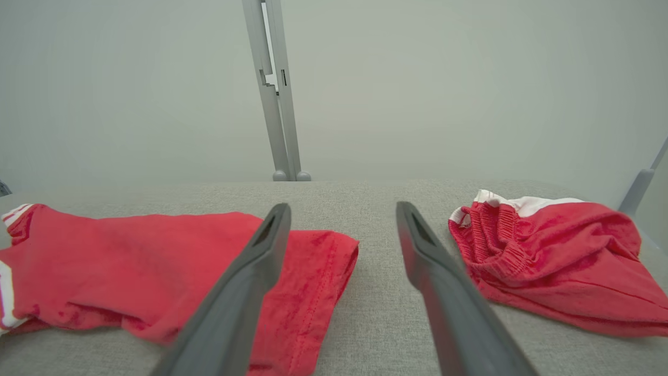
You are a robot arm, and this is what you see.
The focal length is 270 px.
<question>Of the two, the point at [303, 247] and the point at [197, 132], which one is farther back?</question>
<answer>the point at [197, 132]</answer>
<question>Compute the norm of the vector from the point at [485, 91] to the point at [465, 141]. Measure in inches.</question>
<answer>4.8 in</answer>
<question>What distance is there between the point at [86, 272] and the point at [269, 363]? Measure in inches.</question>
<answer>7.5 in</answer>
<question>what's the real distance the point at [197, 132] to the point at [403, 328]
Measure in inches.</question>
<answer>27.9 in</answer>
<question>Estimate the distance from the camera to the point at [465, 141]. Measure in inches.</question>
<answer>26.0 in</answer>
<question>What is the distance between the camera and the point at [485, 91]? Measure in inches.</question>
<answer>23.5 in</answer>
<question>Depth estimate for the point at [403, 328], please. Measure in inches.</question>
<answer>8.0 in</answer>
